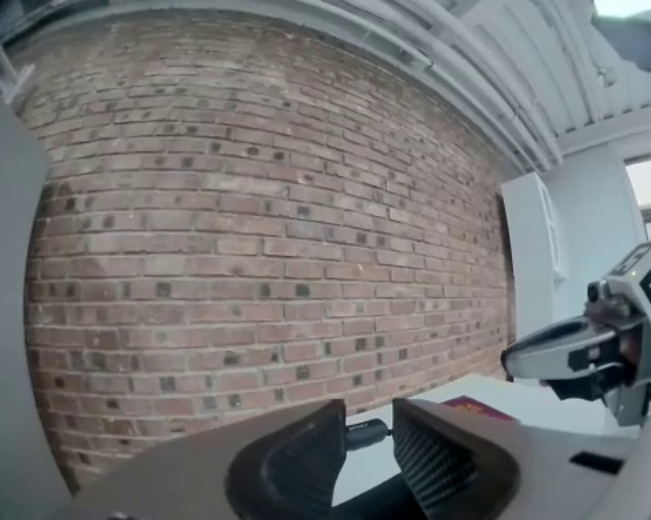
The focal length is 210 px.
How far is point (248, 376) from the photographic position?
19.41 inches

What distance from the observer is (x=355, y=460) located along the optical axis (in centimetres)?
33.3

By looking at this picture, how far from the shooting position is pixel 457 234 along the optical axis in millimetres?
905

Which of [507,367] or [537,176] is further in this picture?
[537,176]

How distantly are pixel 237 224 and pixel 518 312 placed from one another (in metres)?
1.519

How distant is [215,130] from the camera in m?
0.594

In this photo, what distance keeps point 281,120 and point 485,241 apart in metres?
1.187

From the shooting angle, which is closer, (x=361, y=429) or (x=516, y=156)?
(x=361, y=429)

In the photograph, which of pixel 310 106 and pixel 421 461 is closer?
pixel 421 461

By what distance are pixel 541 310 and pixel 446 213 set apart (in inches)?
32.65

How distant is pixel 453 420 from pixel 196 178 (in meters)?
0.712

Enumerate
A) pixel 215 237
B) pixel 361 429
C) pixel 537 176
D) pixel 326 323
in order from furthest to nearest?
pixel 537 176
pixel 326 323
pixel 215 237
pixel 361 429

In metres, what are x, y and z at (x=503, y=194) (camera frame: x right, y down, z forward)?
(1.194, -0.511, 1.114)

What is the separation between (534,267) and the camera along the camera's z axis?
862mm

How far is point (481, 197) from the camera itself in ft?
3.538

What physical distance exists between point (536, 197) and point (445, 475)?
1579mm

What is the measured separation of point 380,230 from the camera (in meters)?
0.733

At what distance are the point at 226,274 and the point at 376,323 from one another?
18.85 inches

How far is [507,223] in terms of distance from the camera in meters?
1.188

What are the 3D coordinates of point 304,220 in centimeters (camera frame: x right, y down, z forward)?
(-6.3, -11.9, 63.9)

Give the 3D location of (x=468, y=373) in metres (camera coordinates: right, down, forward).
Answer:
(0.704, 0.557, 0.773)

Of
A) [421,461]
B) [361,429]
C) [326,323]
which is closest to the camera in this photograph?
[421,461]

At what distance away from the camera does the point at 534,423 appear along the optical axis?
273mm
